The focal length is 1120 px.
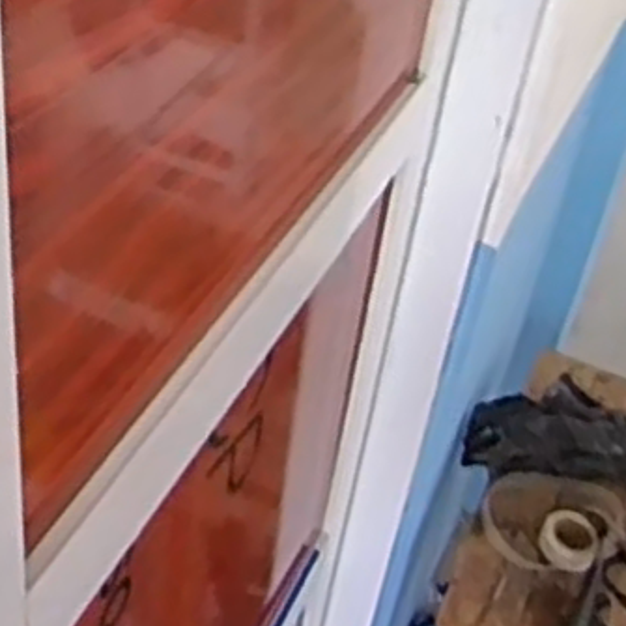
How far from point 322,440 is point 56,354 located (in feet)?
2.75

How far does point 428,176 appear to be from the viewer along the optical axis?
1.17 metres

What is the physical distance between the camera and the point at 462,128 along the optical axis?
1120 mm

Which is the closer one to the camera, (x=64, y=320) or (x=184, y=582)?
(x=64, y=320)

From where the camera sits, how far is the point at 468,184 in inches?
46.88

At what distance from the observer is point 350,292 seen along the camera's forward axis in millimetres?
1244

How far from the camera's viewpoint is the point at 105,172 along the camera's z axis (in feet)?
1.84

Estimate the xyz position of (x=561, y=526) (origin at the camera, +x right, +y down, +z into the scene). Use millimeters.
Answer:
(343, 292, 1613)

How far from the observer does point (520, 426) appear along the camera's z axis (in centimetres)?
164.3

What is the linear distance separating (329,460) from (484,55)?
0.56 meters

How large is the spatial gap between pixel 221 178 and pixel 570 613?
1.04 m

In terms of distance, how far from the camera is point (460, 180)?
118.4 centimetres

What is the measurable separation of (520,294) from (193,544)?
29.07 inches

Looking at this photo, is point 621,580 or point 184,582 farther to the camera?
point 184,582

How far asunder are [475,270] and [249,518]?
1.15 m

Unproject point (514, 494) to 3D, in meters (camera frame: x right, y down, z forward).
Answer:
(0.283, 0.253, 1.633)

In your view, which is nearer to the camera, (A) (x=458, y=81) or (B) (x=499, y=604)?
(A) (x=458, y=81)

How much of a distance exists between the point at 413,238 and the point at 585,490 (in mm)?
587

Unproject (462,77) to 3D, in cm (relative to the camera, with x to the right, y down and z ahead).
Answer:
(14.5, -22.9, 108.2)

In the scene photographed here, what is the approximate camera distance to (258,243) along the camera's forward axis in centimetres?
81.2

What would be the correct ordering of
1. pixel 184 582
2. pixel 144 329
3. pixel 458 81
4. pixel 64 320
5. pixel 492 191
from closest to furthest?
1. pixel 64 320
2. pixel 144 329
3. pixel 458 81
4. pixel 492 191
5. pixel 184 582

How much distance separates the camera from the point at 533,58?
3.604 ft

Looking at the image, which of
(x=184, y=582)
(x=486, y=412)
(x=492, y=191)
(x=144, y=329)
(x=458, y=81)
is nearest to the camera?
(x=144, y=329)
